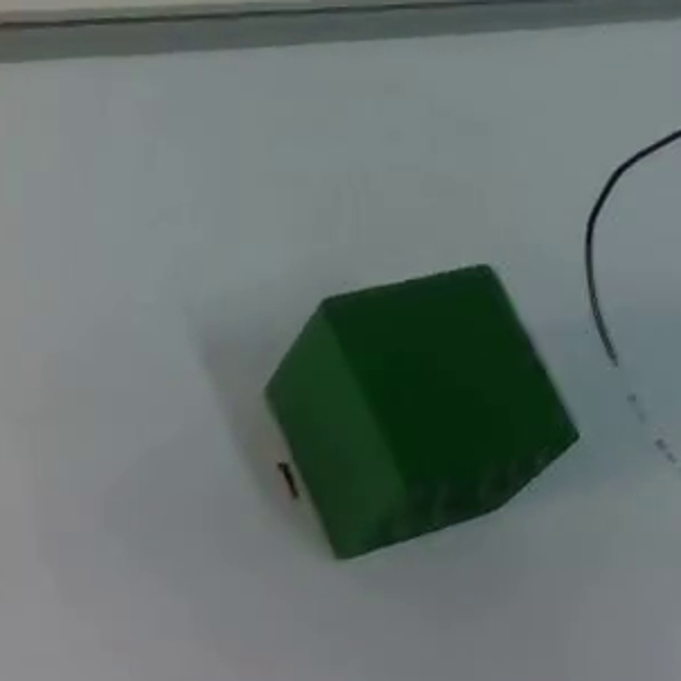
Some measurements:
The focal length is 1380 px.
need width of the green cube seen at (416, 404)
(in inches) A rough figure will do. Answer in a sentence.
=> The green cube seen at (416, 404) has a width of 3 inches.
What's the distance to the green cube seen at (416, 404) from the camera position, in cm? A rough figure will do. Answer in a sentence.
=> The camera is separated from the green cube seen at (416, 404) by 32 centimeters.
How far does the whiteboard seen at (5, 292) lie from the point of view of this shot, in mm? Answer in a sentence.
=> In this image, the depth of the whiteboard seen at (5, 292) is roughly 355 millimeters.
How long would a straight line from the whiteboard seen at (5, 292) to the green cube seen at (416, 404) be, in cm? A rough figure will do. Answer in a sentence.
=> Going straight from the whiteboard seen at (5, 292) to the green cube seen at (416, 404) covers 11 centimeters.
